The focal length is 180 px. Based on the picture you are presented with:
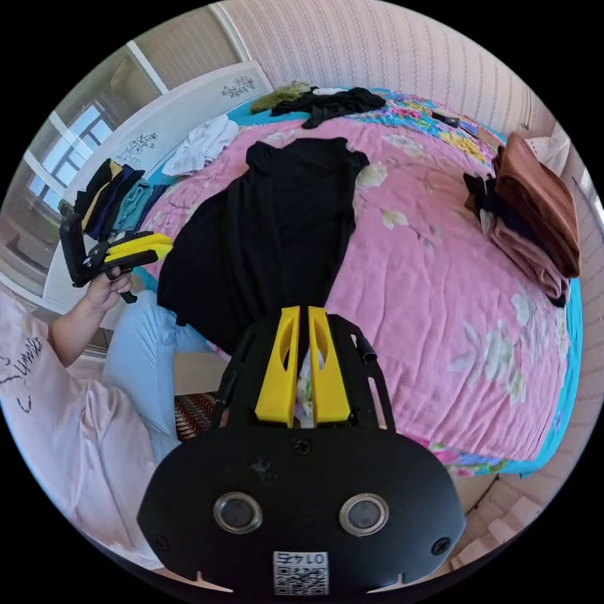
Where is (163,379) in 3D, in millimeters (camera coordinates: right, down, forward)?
(-359, 183, 346)

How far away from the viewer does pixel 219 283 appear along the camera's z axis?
0.323 m

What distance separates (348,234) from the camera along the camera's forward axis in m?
0.281

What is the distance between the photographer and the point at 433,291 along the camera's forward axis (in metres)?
0.234

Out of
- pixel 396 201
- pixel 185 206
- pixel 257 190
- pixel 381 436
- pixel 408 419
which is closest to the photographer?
pixel 381 436

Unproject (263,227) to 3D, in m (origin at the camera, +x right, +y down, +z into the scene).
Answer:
(-0.079, -0.158, 0.321)

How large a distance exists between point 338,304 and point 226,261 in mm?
232

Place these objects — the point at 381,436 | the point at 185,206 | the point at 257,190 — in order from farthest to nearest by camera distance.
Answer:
1. the point at 185,206
2. the point at 257,190
3. the point at 381,436

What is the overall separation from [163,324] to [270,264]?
1.290 ft

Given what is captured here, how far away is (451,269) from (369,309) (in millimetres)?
171

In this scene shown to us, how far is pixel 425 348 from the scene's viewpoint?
0.705 ft

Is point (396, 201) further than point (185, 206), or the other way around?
point (185, 206)

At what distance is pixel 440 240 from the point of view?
9.93 inches

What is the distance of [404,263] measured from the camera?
255 mm

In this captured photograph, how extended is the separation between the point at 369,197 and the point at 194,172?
2.283 feet

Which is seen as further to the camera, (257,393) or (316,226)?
(316,226)

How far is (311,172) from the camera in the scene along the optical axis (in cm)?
36.0

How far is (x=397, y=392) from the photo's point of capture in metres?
0.211

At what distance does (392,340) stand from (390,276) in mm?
100

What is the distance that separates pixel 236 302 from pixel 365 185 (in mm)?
370

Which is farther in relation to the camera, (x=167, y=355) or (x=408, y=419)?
(x=167, y=355)

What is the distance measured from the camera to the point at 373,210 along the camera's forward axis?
0.965 ft

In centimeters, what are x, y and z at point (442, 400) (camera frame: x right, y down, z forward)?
(20.8, 13.8, 19.0)
